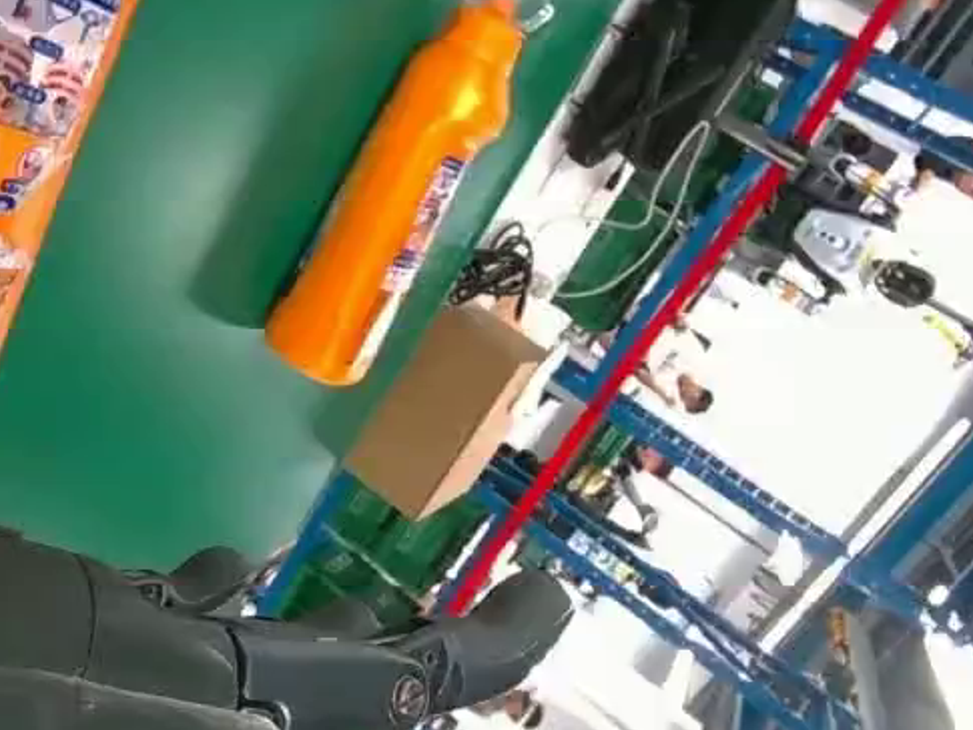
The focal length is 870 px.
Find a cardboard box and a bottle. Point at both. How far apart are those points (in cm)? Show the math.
Cardboard box: at (434, 432), depth ≈ 98.9 cm
Bottle: at (446, 113), depth ≈ 55.3 cm
Gap across the image ≈ 22.2 cm
Depth gap = 98.9 - 55.3 = 43.6 cm
Distance = √(gap across the image² + depth gap²) = √(22.2² + 43.6²) = 48.9 cm
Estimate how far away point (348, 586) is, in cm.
302.3
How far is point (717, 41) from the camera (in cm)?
94.9
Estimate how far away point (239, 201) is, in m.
0.521
